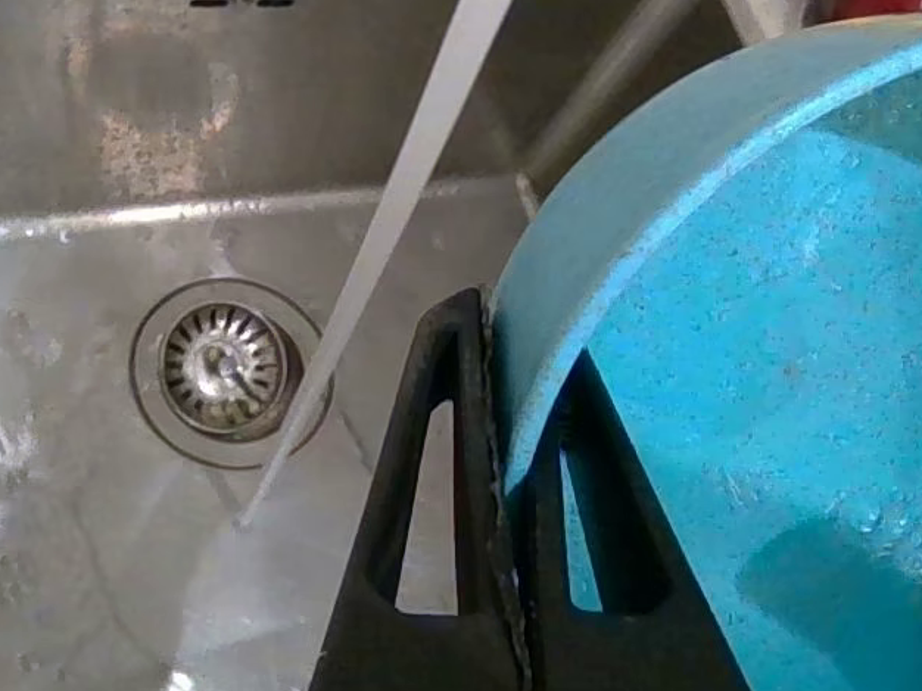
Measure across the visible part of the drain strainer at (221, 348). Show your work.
Real size ≈ 11.1 cm
Edges: (181, 451), (249, 281)
Size in the image = √((249 − 181)² + (451 − 281)²) = 183 px
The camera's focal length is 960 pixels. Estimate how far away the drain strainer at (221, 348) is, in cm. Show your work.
Depth = focal length × real size / size in the image = 960 × 11.1 / 183 = 58.2 cm
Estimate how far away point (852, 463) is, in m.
0.19
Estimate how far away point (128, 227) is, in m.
0.56
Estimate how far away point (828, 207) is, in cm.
16.6
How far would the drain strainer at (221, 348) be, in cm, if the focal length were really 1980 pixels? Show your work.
Depth = focal length × real size / size in the image = 1980 × 11.1 / 183 = 120.1 cm
